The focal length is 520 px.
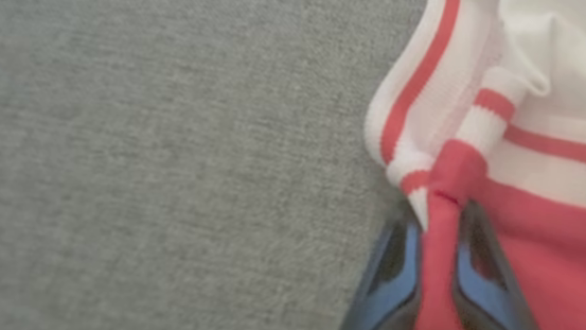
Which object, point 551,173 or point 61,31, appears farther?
point 61,31

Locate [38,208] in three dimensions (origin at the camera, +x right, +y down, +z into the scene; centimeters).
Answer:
(-4.4, 0.8, 10.5)

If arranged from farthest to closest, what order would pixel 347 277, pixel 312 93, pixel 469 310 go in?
pixel 312 93 > pixel 347 277 > pixel 469 310

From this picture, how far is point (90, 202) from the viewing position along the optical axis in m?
0.105

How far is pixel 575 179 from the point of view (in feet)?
0.292

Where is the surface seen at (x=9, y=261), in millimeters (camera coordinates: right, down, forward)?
(-46, 16, 101)

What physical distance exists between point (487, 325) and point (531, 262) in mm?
25

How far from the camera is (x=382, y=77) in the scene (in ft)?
0.379

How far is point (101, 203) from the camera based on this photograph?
105 mm

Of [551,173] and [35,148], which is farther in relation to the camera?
[35,148]

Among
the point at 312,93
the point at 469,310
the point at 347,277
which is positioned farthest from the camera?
the point at 312,93

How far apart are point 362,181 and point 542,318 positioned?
0.139 feet

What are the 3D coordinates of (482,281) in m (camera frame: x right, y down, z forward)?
(0.029, 0.018, 0.076)

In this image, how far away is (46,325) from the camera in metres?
0.095

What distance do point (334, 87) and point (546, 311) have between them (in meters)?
0.063

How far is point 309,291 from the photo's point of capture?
0.306 feet

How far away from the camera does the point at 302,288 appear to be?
0.307 ft

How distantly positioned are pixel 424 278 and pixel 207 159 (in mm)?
49

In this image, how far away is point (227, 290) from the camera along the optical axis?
0.095m

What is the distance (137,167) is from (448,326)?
0.065 m

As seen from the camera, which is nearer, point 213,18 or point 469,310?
point 469,310

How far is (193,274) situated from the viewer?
0.097 meters
